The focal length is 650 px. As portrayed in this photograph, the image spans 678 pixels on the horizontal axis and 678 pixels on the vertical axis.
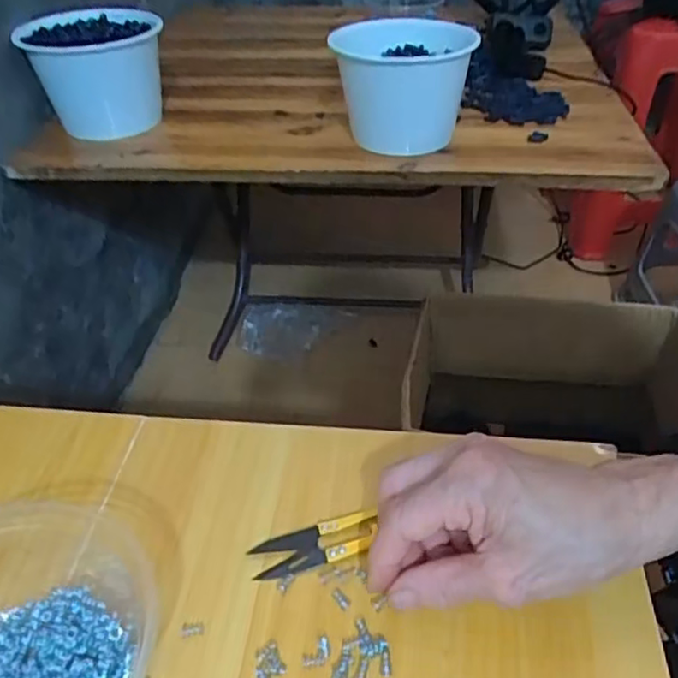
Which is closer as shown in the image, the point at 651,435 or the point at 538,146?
the point at 538,146

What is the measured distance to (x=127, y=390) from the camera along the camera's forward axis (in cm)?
110.2

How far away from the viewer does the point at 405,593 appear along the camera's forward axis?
1.004ft

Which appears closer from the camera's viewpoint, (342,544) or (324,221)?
(342,544)

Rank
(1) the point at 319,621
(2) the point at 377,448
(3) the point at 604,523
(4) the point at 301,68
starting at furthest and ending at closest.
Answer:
(4) the point at 301,68, (2) the point at 377,448, (1) the point at 319,621, (3) the point at 604,523

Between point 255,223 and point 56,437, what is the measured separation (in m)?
0.892

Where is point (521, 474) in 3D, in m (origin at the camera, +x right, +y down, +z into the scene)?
(0.080, 0.059, 0.282)

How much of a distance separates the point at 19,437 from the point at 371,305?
2.718 ft

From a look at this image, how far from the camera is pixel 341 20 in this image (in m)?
1.142

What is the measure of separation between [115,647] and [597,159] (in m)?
0.675

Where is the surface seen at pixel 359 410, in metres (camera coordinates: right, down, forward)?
(0.039, 0.133, 1.213)

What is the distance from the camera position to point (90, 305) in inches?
40.06

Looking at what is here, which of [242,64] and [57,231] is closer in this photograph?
[57,231]

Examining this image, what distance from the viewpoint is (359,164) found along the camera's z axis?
73.5cm

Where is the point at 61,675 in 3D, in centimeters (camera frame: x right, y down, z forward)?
(-12.3, 14.9, 29.9)

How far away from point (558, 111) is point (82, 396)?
30.82 inches

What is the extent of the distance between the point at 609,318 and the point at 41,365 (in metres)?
0.772

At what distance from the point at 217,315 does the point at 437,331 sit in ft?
1.850

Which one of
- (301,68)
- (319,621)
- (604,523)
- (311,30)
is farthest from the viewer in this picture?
(311,30)

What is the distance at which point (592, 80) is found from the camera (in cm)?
90.9

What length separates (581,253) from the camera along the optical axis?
56.63 inches

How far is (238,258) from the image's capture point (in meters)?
1.372

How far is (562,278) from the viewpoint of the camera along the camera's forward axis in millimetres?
1417
